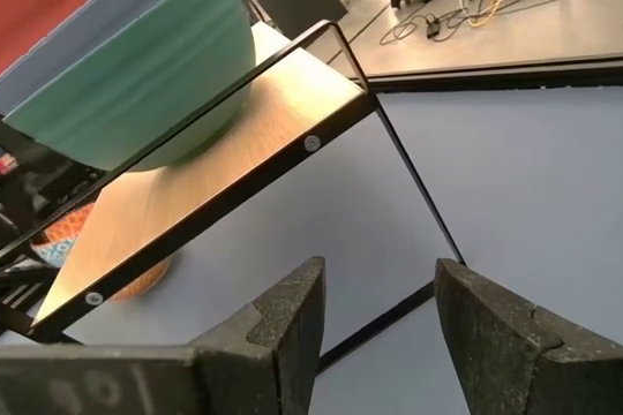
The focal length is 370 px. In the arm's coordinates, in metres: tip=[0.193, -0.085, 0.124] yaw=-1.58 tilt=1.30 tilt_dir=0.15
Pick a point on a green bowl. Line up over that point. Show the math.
Green bowl: pixel (174, 58)
Spot straight below the gripper: below the image
Error right in the image ≈ -0.071 m
Error up in the image ≈ 0.115 m
Image right, in the arm's axes = (cos(yaw), sin(yaw)) = (cos(-1.58), sin(-1.58)) = (-0.009, -1.000)
Image up, in the arm's axes = (-sin(yaw), cos(yaw)) = (1.000, -0.009)
Move = error right · image right + error up · image up = -0.071 · (-0.009, -1.000) + 0.115 · (1.000, -0.009) = (0.116, 0.070) m
Target = tip + move = (0.193, -0.085) + (0.116, 0.070) = (0.309, -0.015) m
Length of the move = √(0.116² + 0.070²) = 0.135 m
Lined up before the move (within 0.02 m)? 0.135 ≥ 0.02, so no
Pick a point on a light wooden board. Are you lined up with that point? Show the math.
Light wooden board: pixel (300, 91)
Spot straight below the gripper: below the image
Error right in the image ≈ -0.035 m
Error up in the image ≈ 0.147 m
Image right, in the arm's axes = (cos(yaw), sin(yaw)) = (cos(-1.58), sin(-1.58)) = (-0.009, -1.000)
Image up, in the arm's axes = (-sin(yaw), cos(yaw)) = (1.000, -0.009)
Move = error right · image right + error up · image up = -0.035 · (-0.009, -1.000) + 0.147 · (1.000, -0.009) = (0.147, 0.034) m
Target = tip + move = (0.193, -0.085) + (0.147, 0.034) = (0.340, -0.051) m
Length of the move = √(0.147² + 0.034²) = 0.151 m
Lined up (within 0.02 m)? 0.151 ≥ 0.02, so no
